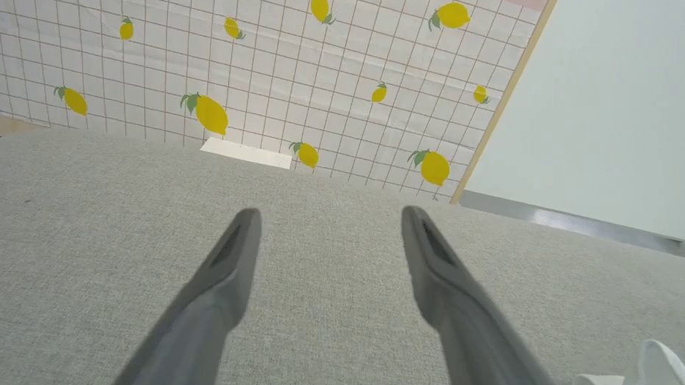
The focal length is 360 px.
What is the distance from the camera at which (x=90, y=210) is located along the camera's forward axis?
10.85 inches

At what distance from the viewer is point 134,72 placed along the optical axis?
824 millimetres

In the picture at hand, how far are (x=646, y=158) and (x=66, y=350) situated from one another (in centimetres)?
152.9

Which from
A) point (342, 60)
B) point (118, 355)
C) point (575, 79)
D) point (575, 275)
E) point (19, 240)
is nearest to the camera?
point (118, 355)

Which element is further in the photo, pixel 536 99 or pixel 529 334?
pixel 536 99

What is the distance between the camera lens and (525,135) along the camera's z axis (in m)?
1.139

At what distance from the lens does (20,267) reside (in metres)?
0.213

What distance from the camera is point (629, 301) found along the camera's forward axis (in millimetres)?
360

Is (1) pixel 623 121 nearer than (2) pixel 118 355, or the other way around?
(2) pixel 118 355

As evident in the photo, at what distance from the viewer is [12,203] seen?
0.858ft

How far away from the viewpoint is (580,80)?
3.482ft

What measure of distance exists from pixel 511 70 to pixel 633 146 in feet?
2.051

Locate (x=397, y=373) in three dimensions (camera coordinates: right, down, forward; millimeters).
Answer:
(33, 111, 220)

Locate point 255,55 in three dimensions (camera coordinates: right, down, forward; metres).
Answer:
(-0.203, -0.319, 0.815)

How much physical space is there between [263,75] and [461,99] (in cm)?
47.8

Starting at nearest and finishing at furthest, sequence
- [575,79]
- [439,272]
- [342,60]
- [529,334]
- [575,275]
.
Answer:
[439,272] → [529,334] → [575,275] → [342,60] → [575,79]

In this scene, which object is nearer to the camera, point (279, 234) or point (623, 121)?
point (279, 234)

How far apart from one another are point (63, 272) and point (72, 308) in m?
0.033

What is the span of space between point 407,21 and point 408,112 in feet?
0.676

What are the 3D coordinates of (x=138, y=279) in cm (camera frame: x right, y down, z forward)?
(-13.6, 5.8, 22.8)

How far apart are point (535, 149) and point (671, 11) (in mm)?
489

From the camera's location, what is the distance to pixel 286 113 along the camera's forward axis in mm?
891

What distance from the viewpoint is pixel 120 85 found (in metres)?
0.838
